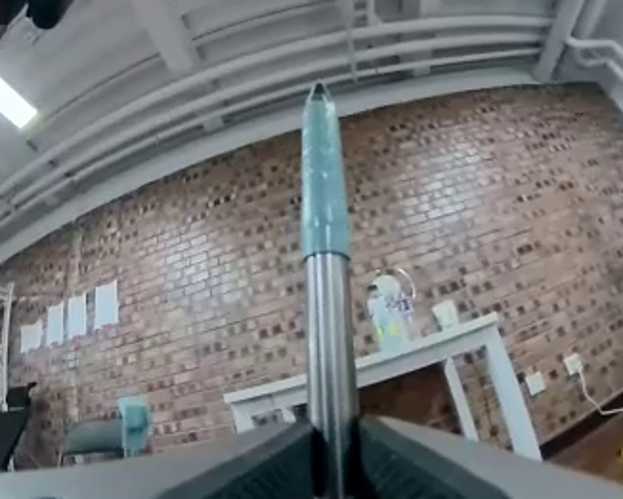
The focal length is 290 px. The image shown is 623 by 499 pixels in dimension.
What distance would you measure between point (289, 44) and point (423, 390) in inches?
81.97

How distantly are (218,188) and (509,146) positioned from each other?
1.97 meters

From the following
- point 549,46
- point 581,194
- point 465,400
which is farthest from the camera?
point 549,46

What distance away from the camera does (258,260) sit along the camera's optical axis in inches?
62.72

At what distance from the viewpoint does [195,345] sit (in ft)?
4.76

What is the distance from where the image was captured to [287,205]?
5.629ft

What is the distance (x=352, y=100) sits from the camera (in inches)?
79.90

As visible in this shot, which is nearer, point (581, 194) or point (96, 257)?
point (581, 194)

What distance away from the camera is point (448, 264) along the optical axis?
139.0cm

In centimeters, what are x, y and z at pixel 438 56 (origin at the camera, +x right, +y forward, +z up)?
(93.1, 185.3, 148.0)

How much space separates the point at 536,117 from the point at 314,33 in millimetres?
1777

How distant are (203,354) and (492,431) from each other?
1.47 m

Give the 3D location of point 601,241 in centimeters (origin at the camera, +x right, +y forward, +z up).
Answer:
(172.8, 126.0, 7.4)

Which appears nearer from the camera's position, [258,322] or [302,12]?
[258,322]

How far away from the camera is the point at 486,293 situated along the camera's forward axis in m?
1.29

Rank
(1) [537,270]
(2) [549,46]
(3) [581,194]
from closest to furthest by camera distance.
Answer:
1. (1) [537,270]
2. (3) [581,194]
3. (2) [549,46]

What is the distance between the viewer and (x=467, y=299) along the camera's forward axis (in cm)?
129.7

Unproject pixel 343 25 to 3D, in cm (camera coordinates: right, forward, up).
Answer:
(20.7, 186.8, 167.6)

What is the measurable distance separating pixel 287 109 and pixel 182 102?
782 millimetres

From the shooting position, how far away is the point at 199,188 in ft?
6.28

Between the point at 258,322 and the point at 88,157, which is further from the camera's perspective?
the point at 88,157

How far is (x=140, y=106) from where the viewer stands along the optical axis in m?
1.68

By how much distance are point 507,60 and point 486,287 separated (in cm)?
216.4
